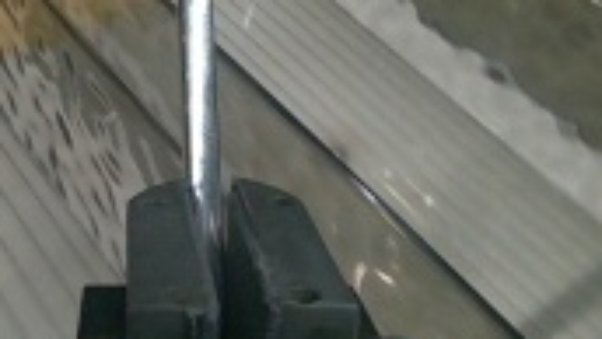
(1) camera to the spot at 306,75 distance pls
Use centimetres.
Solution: 35.1 centimetres
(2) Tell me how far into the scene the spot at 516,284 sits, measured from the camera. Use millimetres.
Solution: 302 millimetres
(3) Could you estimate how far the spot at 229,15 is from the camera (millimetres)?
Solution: 365 millimetres
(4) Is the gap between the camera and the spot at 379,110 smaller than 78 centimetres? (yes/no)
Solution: yes
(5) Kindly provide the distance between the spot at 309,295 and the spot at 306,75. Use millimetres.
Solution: 274 millimetres
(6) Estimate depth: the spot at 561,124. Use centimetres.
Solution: 33.5 centimetres
